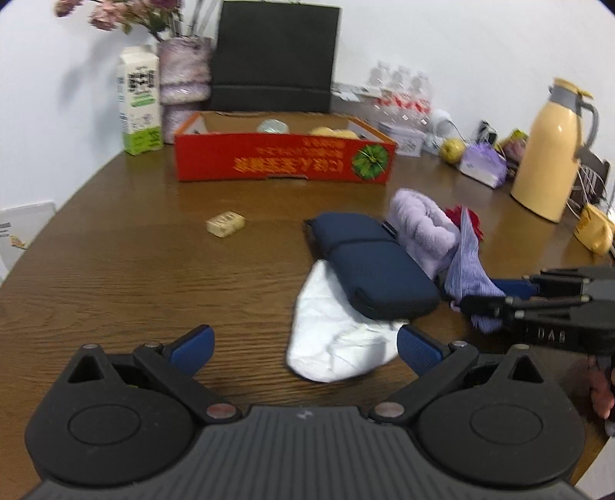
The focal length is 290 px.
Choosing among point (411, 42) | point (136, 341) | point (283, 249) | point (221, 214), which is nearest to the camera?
point (136, 341)

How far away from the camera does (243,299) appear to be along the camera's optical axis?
0.692ft

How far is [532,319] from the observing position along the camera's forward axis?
142mm

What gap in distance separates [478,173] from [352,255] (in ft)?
1.764

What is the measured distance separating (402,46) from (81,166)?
3.102ft

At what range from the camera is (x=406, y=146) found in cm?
62.0

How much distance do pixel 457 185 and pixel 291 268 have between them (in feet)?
1.440

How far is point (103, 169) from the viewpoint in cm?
42.3

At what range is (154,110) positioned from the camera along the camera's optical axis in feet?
1.537

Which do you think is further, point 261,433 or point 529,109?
point 529,109

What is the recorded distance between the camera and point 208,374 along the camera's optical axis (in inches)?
6.15

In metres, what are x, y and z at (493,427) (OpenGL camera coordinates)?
(0.041, -0.038, -0.045)

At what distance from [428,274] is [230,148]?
0.958 ft

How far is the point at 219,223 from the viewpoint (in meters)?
0.271

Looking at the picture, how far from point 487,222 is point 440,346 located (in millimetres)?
373

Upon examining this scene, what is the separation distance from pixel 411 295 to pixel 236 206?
0.752 feet

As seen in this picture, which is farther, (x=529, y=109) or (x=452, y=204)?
(x=529, y=109)

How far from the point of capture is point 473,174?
0.568m

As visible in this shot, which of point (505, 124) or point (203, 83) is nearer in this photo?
point (203, 83)

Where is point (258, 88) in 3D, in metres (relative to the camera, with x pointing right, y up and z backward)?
(-0.098, 0.346, -0.513)

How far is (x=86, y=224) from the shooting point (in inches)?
10.79

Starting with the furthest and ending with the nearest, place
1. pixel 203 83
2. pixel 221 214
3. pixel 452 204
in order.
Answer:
pixel 203 83 > pixel 452 204 > pixel 221 214

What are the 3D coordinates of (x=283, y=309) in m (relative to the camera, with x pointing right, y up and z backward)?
(-0.016, -0.039, -0.207)
